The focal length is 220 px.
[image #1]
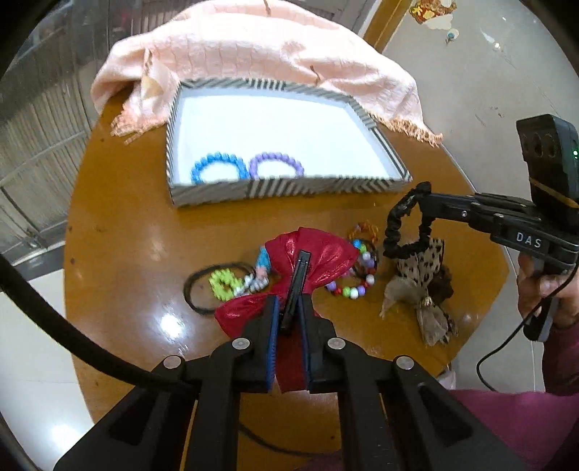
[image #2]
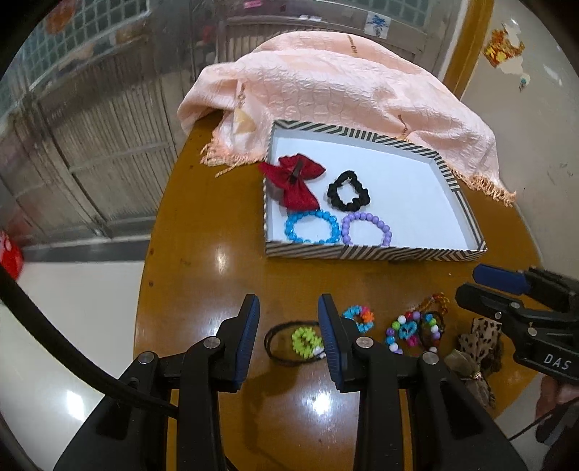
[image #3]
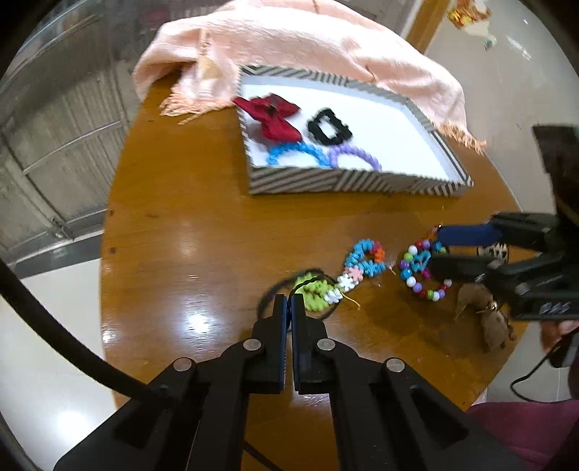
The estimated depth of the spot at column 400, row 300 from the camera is 180 millimeters.
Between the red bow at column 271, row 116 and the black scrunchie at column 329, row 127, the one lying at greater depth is the black scrunchie.
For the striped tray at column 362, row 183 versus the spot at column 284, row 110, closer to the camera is the striped tray at column 362, row 183.
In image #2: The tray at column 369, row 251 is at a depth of 226 millimeters.
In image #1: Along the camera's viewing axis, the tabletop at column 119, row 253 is 171 millimeters out.
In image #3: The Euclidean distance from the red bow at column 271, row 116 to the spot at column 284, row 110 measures 47 millimeters.
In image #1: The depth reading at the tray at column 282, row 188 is 232 millimeters.
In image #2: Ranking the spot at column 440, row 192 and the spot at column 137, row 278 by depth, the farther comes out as the spot at column 137, row 278.
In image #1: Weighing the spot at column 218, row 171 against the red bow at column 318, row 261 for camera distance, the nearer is the red bow at column 318, row 261.
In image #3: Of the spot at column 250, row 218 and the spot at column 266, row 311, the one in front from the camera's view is the spot at column 266, row 311.
